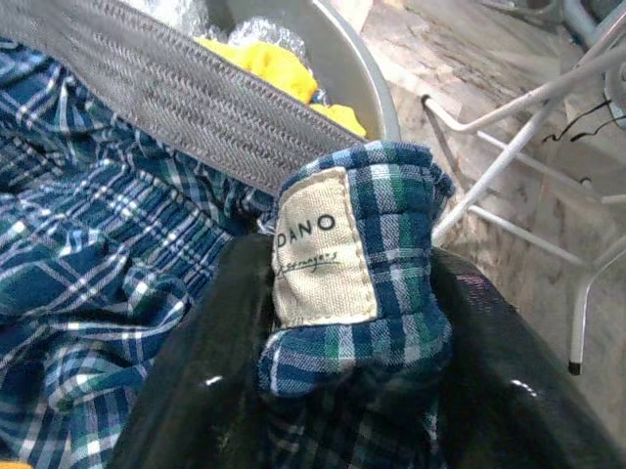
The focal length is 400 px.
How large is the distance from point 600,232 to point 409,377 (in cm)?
136.1

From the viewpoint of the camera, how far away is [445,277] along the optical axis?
7.5 centimetres

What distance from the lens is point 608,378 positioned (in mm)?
973

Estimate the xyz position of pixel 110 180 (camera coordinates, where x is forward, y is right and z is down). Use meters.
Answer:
(0.166, -0.087, -0.023)

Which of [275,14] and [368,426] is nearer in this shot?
[368,426]

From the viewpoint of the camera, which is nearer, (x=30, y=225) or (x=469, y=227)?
(x=30, y=225)

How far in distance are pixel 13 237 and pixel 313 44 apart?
0.800ft

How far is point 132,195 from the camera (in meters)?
0.164

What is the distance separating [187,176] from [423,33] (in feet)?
4.117

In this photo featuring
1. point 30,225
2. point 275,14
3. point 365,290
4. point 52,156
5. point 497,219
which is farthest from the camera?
point 497,219

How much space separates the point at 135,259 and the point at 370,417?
0.378ft

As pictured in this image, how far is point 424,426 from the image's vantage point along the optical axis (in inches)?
2.76

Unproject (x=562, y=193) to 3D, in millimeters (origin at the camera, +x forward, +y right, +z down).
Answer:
(1151, 728, -121)

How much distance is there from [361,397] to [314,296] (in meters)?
0.019

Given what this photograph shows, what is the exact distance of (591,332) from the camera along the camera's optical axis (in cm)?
101.3

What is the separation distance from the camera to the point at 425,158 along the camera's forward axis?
6.8 centimetres

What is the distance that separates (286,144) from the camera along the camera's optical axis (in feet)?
0.489

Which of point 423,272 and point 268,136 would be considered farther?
point 268,136

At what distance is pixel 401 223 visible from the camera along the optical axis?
0.064 m

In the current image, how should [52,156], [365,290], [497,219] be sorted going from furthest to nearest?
[497,219], [52,156], [365,290]

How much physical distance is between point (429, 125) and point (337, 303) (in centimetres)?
109.9

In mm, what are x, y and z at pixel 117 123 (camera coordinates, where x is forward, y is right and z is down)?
(168, -85, -48)

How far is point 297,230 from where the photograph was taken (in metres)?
0.068
